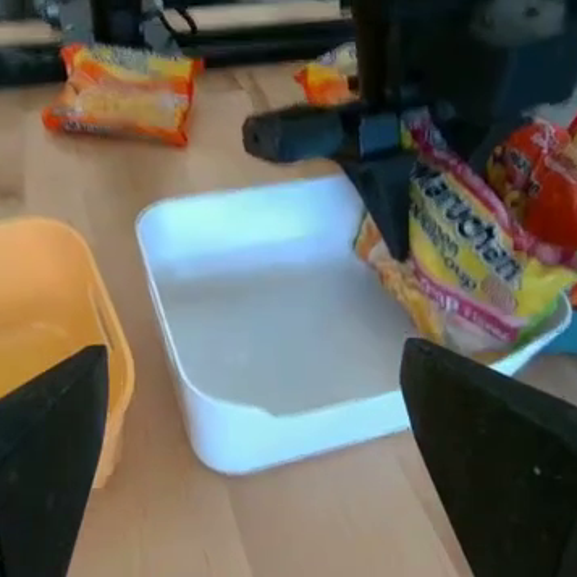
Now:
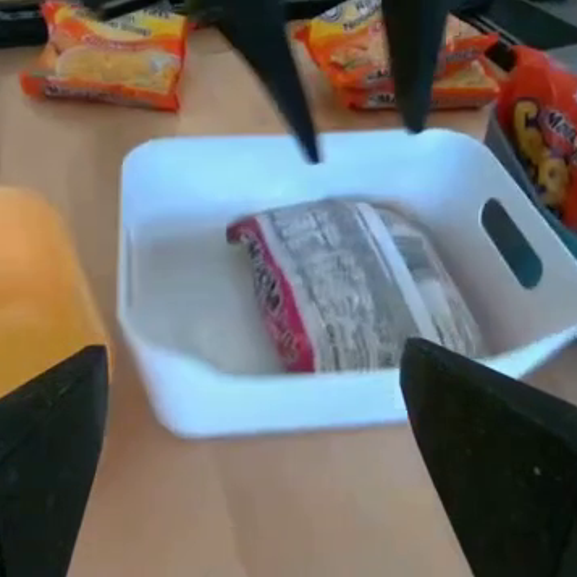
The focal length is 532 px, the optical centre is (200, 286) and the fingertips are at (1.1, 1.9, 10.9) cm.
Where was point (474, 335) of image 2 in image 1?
[463, 349]
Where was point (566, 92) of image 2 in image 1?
[525, 135]
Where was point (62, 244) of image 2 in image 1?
[86, 269]
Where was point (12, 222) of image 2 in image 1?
[40, 249]
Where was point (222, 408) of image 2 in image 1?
[256, 440]
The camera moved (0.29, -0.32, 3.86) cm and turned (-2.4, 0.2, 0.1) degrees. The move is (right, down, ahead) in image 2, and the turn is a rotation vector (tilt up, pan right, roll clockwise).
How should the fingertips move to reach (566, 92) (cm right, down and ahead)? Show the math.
In image 1: (525, 135)
Lens distortion: small
With the camera's turn undone = (525, 135) rotated by (2.4, -0.2, -0.1) degrees = (526, 110)
Disparity in x = 526 - 566 = -40 px
Pixels from centre = 526 - 200 = 326 px
Depth = (focal length * move right - pixels from centre * move ahead) / disparity = (532 * 0.29 - 326 * 3.86) / (-40) = (154.28 - 1258.36) / (-40) = -1104.08 / (-40) = 27.6 cm
Right of the camera ~ 19.3 cm
Down from the camera ~ -10.2 cm
From the fingertips = (right, down, depth) - fingertips = (19.3, -10.2, 27.6) - (1.1, 1.9, 10.9) = (18.2, -12.1, 16.7) cm
Between the fingers? no
